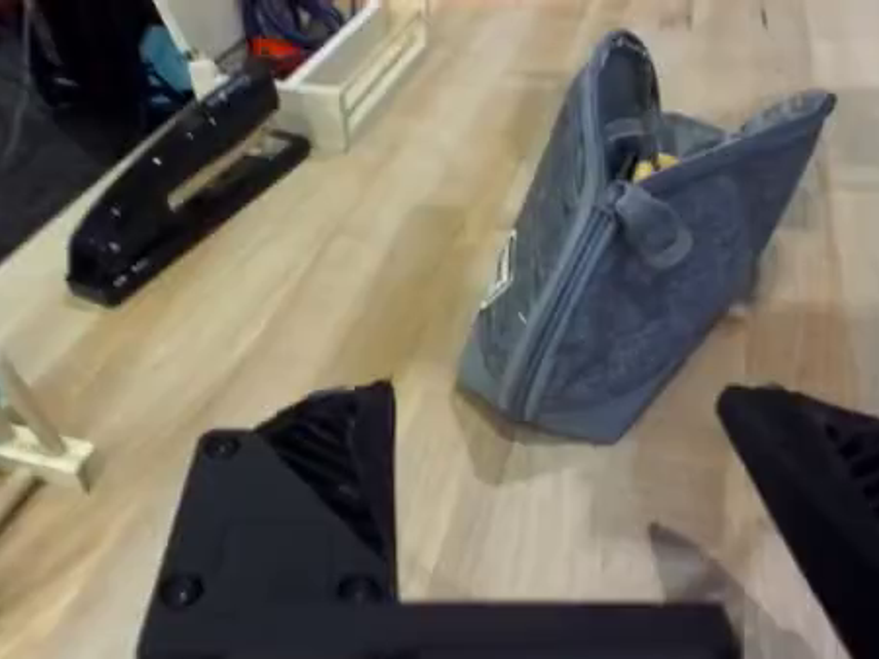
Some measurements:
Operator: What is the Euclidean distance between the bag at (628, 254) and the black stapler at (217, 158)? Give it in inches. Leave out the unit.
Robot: 10.3
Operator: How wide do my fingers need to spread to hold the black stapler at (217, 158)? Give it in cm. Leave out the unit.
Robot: 5.7
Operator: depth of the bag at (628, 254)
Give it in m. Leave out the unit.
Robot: 0.268
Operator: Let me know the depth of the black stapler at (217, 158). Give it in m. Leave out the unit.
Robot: 0.423
